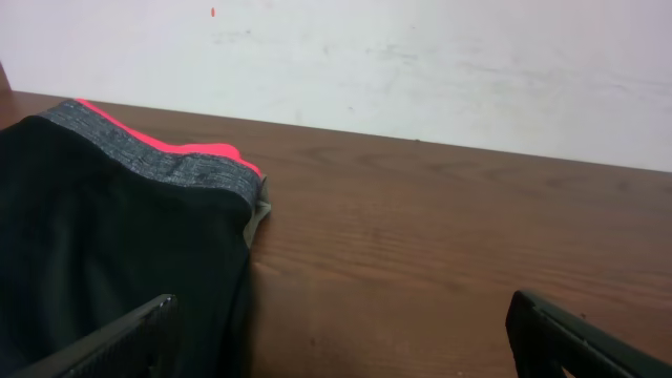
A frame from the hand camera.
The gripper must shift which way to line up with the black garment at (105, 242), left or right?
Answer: Left
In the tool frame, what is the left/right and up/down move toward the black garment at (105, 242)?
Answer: Left: 13.6 centimetres, down: 4.2 centimetres
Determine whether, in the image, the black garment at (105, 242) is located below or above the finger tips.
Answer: Above
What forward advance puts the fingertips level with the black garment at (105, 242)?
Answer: 9.3 centimetres
